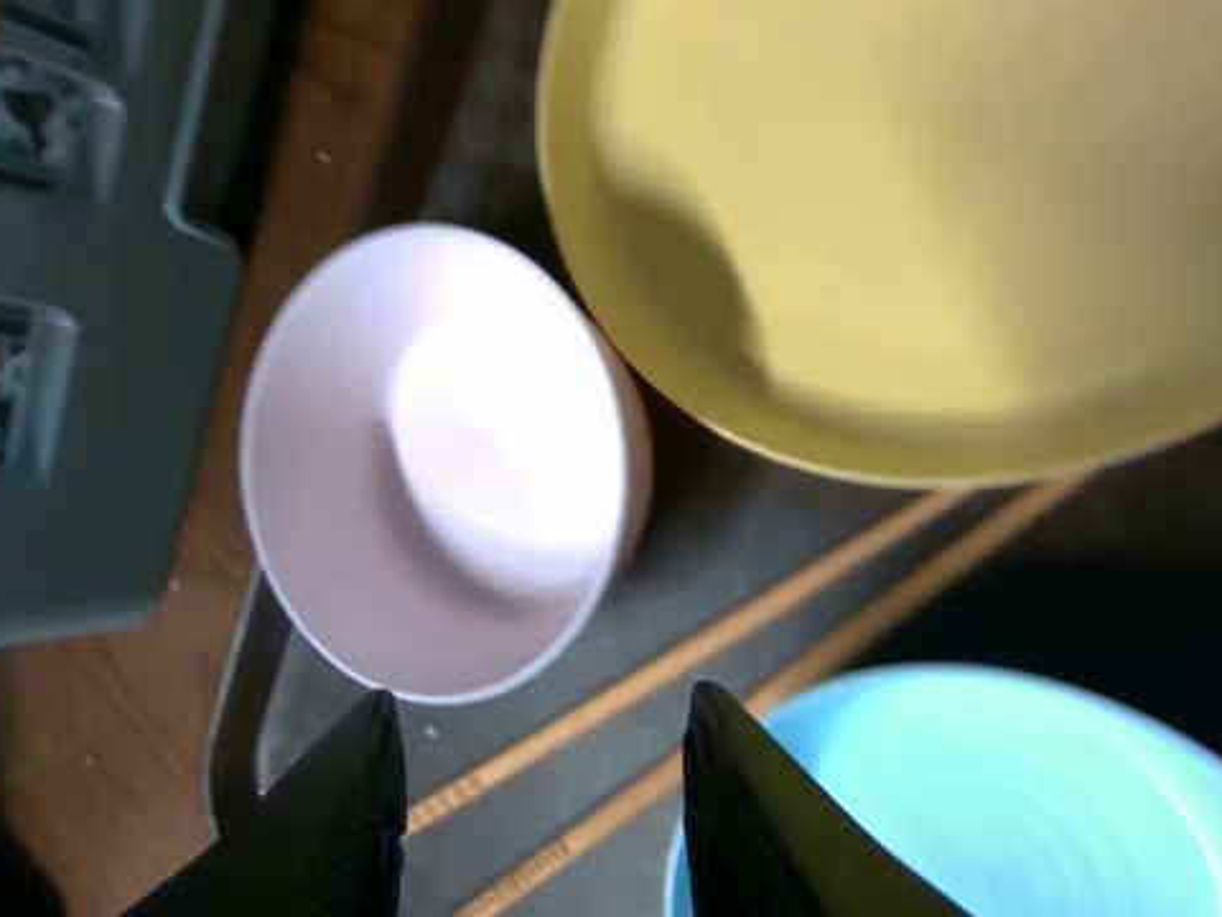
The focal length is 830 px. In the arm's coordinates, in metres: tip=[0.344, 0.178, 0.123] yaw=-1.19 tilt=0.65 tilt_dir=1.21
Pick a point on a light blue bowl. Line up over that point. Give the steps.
Light blue bowl: pixel (1034, 793)
Spot straight below the gripper: (783, 591)
Offset right in the image ≈ 0.055 m
Offset up in the image ≈ -0.039 m
Image right, in the arm's axes = (cos(yaw), sin(yaw)) = (cos(-1.19), sin(-1.19)) = (0.372, -0.928)
Image up, in the arm's axes = (-sin(yaw), cos(yaw)) = (0.928, 0.372)
Move = offset right * image right + offset up * image up = 0.055 * (0.372, -0.928) + (-0.039) * (0.928, 0.372) = (-0.016, -0.066) m
New position = tip + move = (0.344, 0.178) + (-0.016, -0.066) = (0.328, 0.112) m
Distance to move = sqrt((-0.016)^2 + (-0.066)^2) = 0.068 m
Lined up to begin with (within 0.02 m)? 0.068 >= 0.02, so no
